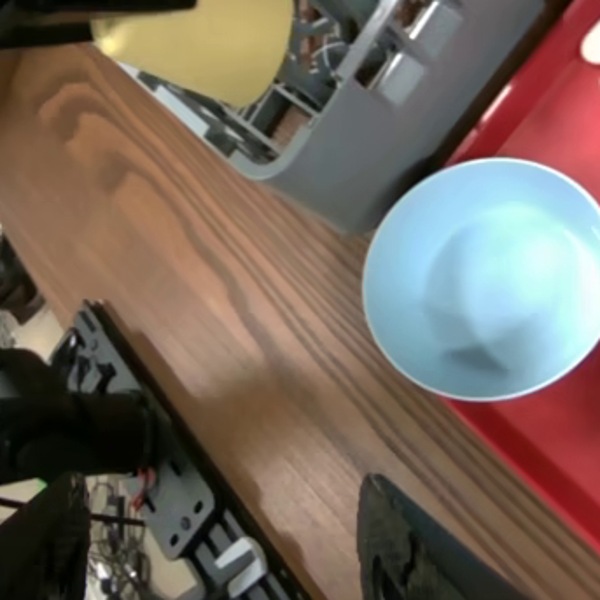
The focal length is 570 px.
Seen from the wrist camera, the bowl at pixel column 494, row 256 is offset from the fingertips by 148 mm right.
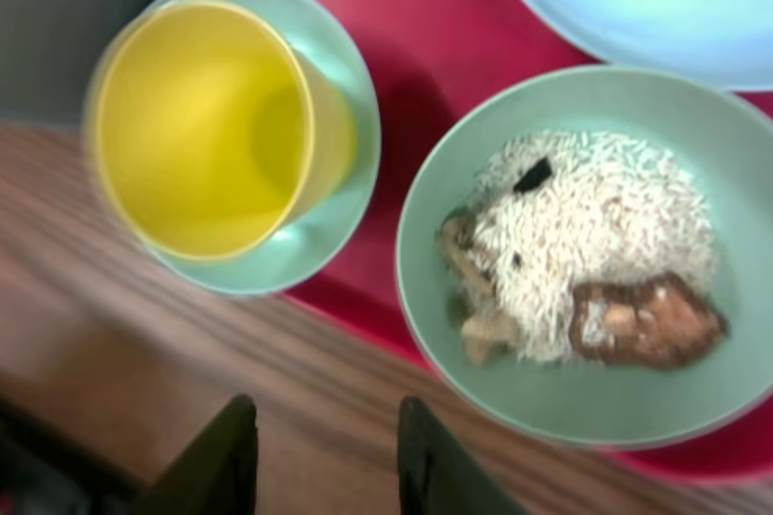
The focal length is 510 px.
Seen from the wrist camera, the bowl at pixel column 587, row 404 is offset from the fingertips by 93 mm right.
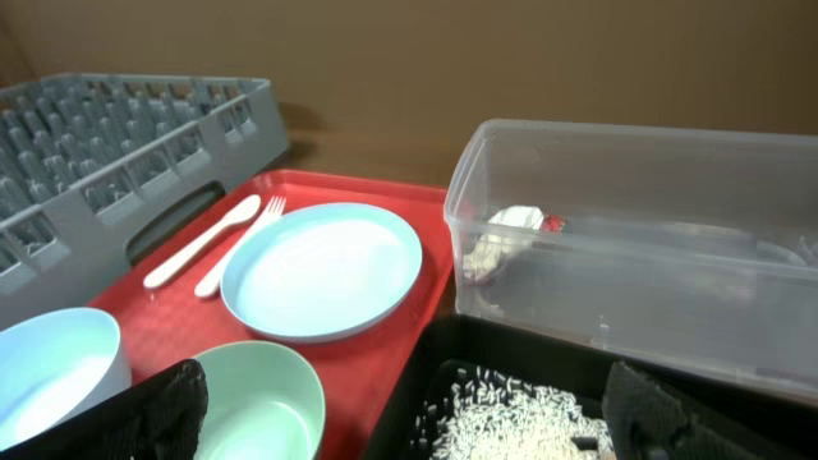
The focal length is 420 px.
Seen from the wrist camera, the bowl at pixel column 64, row 359 is offset from the fingertips by 264 mm left.
